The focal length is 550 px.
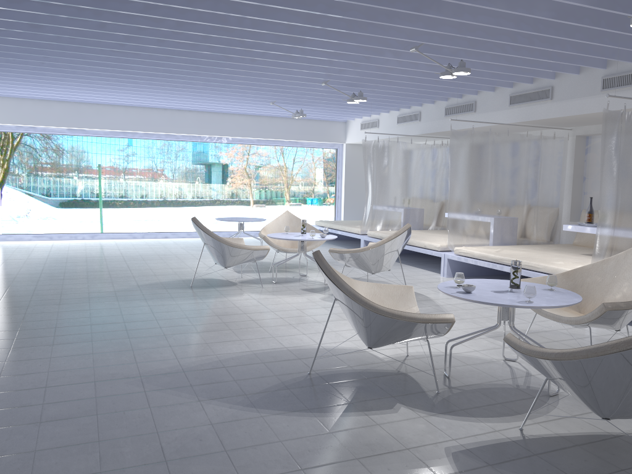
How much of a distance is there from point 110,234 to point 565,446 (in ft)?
30.3

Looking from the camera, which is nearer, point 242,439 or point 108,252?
point 242,439

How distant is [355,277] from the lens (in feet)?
22.2

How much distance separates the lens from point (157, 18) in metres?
4.73

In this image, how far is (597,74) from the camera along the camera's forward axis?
601 centimetres

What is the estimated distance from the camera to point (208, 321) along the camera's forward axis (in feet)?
14.8

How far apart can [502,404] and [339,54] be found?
411 centimetres

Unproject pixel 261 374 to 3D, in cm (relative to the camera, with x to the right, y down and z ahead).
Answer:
(-33, 83, 329)

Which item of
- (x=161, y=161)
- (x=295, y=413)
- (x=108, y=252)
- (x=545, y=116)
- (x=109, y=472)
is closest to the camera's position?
(x=109, y=472)

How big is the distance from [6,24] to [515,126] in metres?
6.23

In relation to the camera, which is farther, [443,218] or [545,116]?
[443,218]

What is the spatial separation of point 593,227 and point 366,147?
389cm

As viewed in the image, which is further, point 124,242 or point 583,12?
point 124,242

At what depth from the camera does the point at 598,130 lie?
7160 millimetres

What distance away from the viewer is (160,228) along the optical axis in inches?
478

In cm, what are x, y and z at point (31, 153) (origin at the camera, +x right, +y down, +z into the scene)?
(-571, -168, 1099)

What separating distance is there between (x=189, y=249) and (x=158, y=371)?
19.5 feet

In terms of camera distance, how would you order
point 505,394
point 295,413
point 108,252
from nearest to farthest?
point 295,413
point 505,394
point 108,252

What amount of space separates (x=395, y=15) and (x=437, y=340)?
2.62 m

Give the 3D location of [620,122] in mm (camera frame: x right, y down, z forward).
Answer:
(2666, -1002, 4791)

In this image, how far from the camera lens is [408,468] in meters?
2.25

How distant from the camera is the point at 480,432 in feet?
8.51

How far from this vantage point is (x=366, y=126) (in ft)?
35.6
